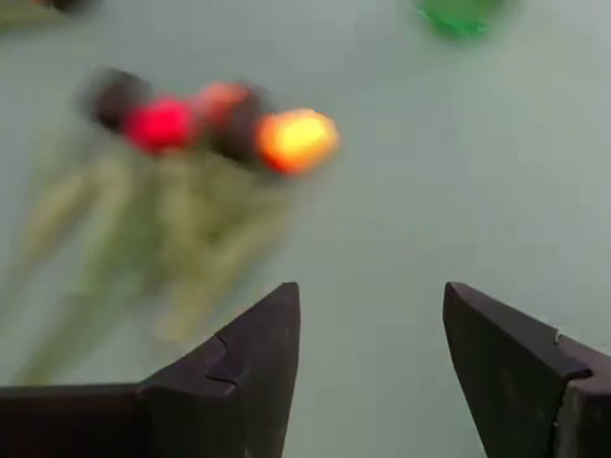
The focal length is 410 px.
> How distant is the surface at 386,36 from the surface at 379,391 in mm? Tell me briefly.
I'd say 234 mm.
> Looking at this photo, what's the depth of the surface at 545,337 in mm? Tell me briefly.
71 mm, roughly.
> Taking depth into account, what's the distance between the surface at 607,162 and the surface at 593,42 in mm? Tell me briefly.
That's roughly 84 mm.
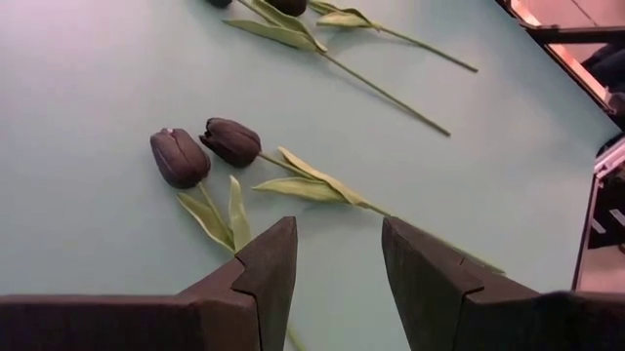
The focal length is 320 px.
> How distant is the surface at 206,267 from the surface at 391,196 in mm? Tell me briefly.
I'd say 183 mm.
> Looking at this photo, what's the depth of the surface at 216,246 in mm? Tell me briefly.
232 mm, roughly.
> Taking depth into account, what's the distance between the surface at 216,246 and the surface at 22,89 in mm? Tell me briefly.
That's roughly 176 mm.
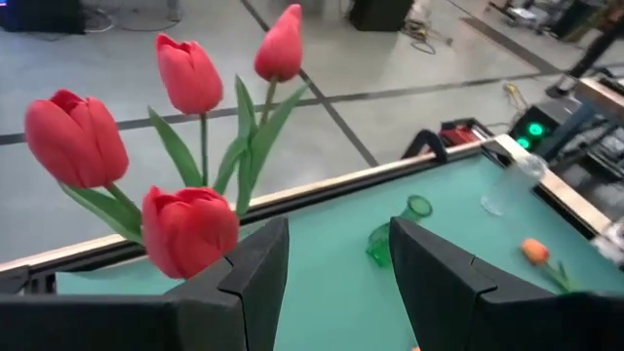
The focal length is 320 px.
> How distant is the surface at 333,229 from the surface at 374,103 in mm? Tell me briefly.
I'd say 2115 mm.
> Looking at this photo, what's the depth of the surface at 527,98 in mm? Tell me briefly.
3211 mm, roughly.
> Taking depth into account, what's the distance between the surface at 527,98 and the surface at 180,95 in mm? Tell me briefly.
That's roughly 3865 mm.
